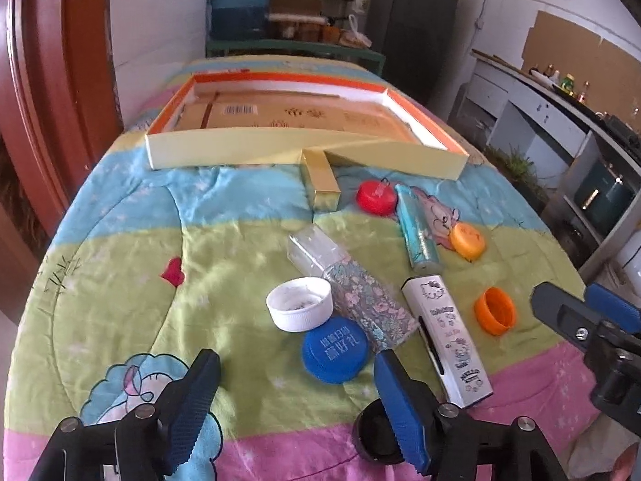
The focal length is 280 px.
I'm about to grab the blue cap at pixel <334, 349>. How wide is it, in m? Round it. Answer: Around 0.03 meters.
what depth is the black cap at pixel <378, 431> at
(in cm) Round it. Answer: Around 10 centimeters.
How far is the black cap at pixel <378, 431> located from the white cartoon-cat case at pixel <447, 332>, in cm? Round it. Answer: Around 6 centimeters.
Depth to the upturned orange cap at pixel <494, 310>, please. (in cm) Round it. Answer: Around 16 centimeters.
